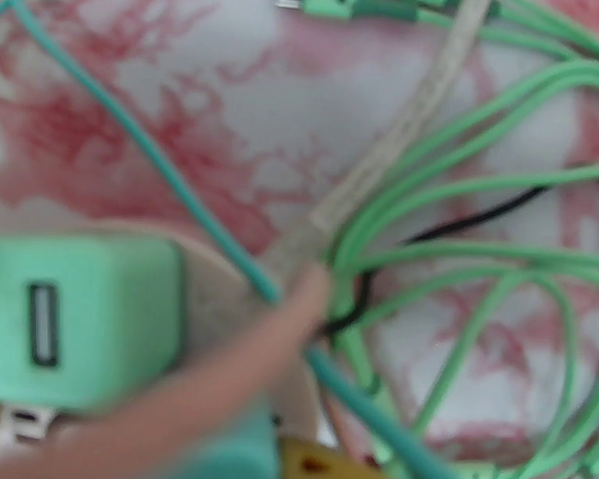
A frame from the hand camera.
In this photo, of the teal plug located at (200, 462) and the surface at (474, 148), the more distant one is the surface at (474, 148).
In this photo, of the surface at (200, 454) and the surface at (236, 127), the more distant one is the surface at (236, 127).
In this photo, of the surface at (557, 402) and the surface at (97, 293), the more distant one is the surface at (557, 402).
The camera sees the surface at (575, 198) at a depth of 0.143 m.
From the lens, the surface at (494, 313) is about 0.145 m away.
